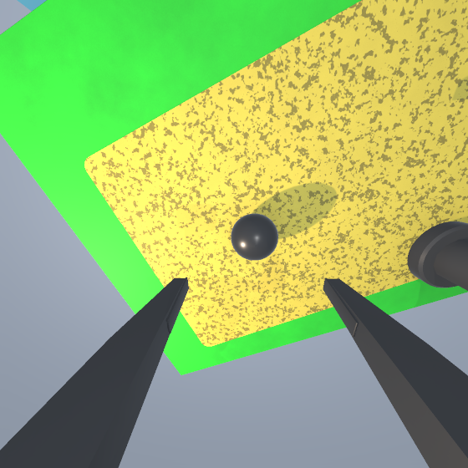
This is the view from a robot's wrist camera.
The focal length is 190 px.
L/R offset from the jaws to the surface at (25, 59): 9.5 inches left
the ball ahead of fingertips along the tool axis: 3.1 inches
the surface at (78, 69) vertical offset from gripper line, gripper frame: 6.5 inches up
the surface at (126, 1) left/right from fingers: 4.9 inches left
